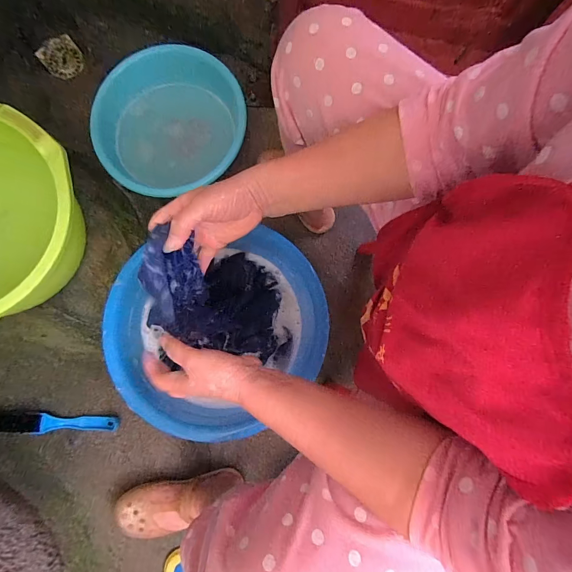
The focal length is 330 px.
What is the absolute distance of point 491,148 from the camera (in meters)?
0.249

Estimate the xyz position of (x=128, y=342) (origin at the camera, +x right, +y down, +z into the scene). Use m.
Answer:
(-0.282, 0.101, 0.569)

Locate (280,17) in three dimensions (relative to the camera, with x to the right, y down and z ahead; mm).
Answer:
(-14, -603, 740)

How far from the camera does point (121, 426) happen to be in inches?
25.74

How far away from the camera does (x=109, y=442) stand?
0.644 meters

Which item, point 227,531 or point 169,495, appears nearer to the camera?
point 227,531

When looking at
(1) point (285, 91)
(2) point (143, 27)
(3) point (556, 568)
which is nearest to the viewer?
(3) point (556, 568)

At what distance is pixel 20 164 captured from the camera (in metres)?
0.691

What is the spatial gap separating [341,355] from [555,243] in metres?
0.625

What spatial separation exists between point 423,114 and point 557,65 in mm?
102

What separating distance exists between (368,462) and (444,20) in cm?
80.0

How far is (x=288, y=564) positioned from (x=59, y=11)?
4.059ft

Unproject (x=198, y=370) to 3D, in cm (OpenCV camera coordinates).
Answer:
(-8.9, 8.6, 32.7)

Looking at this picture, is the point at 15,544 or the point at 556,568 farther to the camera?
the point at 15,544

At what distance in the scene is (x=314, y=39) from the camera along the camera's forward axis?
1.090 ft

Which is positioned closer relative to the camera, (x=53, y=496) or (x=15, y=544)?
(x=15, y=544)

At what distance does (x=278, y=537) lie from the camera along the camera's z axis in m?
0.273

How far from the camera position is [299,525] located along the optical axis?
0.905ft

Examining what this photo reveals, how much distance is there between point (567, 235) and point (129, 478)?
76.3 cm

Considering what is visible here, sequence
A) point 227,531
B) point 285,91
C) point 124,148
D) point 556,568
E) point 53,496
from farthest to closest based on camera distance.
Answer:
point 124,148, point 53,496, point 285,91, point 227,531, point 556,568

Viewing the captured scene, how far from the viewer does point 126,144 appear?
0.760m

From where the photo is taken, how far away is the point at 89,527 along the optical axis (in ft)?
1.968

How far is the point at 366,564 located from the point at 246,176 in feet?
1.177
